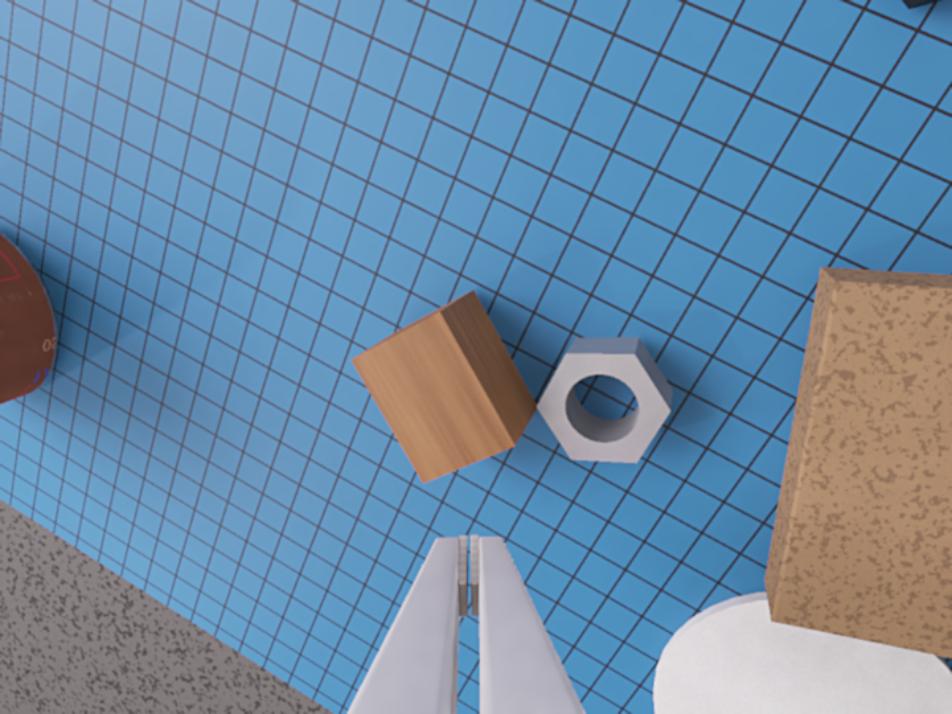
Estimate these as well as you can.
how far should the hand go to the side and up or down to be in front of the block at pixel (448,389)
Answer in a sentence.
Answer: Along its own axes, the gripper should go toward the block at pixel (448,389) by 0.6 centimetres to the left and 3.3 centimetres up.
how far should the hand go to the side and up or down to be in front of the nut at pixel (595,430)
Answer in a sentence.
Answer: Along its own axes, the gripper should go toward the nut at pixel (595,430) by 3.7 centimetres to the right and 1.7 centimetres up.
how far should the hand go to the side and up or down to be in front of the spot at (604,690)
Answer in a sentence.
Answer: Along its own axes, the gripper should go toward the spot at (604,690) by 4.7 centimetres to the right and 8.7 centimetres down.
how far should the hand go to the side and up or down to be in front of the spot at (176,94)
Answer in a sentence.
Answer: Along its own axes, the gripper should go toward the spot at (176,94) by 9.6 centimetres to the left and 11.2 centimetres up.
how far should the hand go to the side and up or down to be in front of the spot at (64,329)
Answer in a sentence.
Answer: Along its own axes, the gripper should go toward the spot at (64,329) by 16.1 centimetres to the left and 2.6 centimetres up.
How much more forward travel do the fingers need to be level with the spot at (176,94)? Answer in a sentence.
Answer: Measured along the approach axis, the fingertips are short of the spot at (176,94) by 8.8 centimetres.
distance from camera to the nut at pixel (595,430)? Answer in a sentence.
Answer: The distance between the lens and the nut at pixel (595,430) is 19.3 centimetres.
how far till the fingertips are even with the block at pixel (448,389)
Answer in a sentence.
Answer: Along the gripper's pointing direction, the block at pixel (448,389) lies ahead of the fingertips by 2.8 centimetres.
